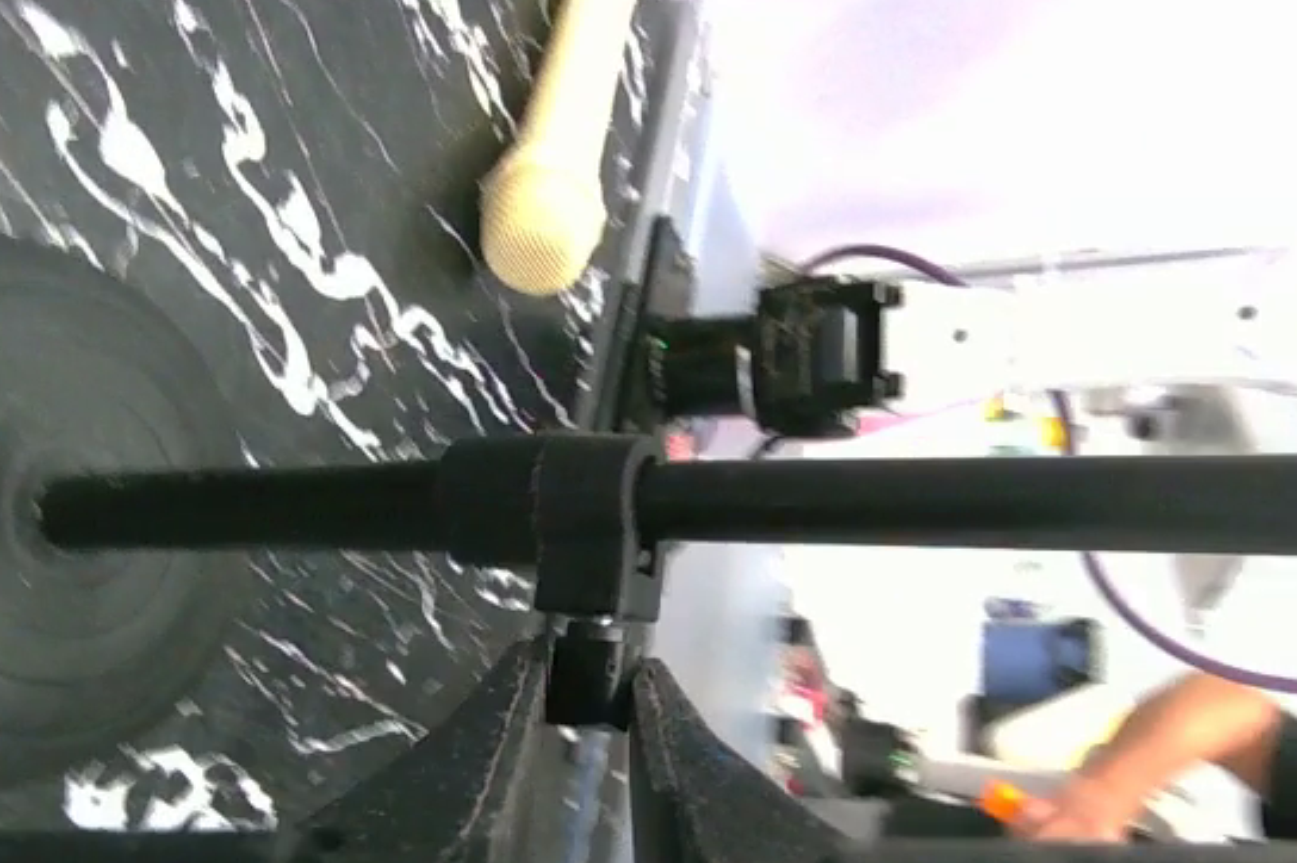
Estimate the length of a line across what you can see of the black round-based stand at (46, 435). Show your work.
Actual size: about 11.6 cm
Edges: (46, 249), (46, 773)
Size in pixels = 773 - 249 = 524 px
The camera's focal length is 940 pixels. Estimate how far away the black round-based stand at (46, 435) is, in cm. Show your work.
Depth = focal length * actual size / size in pixels = 940 * 11.6 / 524 = 20.8 cm
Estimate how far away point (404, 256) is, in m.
0.331
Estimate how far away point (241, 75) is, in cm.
25.7
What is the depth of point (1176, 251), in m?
0.769
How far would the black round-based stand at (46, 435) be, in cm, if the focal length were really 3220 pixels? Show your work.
Depth = focal length * actual size / size in pixels = 3220 * 11.6 / 524 = 71.3 cm
